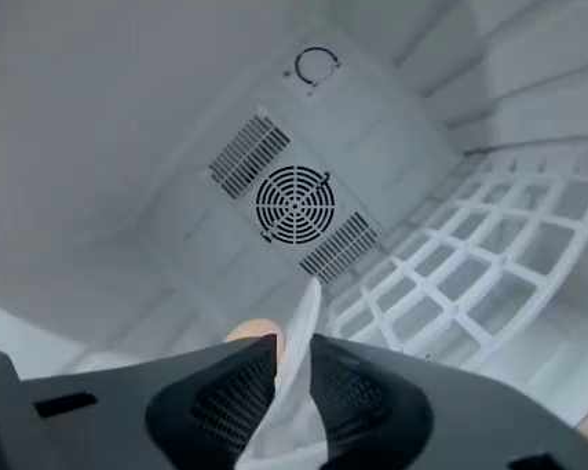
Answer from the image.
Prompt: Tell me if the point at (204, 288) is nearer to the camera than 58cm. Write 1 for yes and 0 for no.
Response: 1

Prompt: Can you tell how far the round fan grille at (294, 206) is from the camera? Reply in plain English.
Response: 21.4cm from the camera.

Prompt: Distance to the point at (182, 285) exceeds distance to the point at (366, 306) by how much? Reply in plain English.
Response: Around 9.6cm, I think.

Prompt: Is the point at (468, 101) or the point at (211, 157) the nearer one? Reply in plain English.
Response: I'd say the point at (468, 101).

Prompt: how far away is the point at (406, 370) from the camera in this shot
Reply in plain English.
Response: Roughly 6.3cm from the viewpoint.

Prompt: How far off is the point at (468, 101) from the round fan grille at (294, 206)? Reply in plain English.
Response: Close to 18.8cm.

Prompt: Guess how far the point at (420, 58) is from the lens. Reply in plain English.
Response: 12.9cm.

